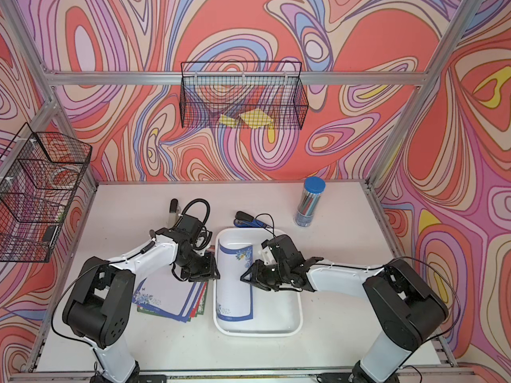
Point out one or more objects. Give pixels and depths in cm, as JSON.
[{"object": "blue lid pen tube", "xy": [314, 186], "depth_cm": 94.9}, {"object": "yellow sticky note small", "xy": [231, 122], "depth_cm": 85.0}, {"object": "yellow sticky note large", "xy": [255, 118], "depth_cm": 92.5}]
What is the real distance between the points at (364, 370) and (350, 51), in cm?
86.4
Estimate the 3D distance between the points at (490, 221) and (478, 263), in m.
0.112
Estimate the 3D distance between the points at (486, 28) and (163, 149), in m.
1.012
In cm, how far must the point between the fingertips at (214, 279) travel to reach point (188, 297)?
10.3
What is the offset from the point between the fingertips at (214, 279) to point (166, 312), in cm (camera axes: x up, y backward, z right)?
-9.5, 1.7, -14.3
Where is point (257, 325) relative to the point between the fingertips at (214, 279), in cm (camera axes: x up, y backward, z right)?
-12.7, 4.0, 12.5
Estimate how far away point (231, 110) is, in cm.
102.6
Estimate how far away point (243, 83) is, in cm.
90.7
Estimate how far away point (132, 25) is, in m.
0.825
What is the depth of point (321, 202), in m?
0.985
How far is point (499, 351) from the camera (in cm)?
69.9
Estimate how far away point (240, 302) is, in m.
0.878
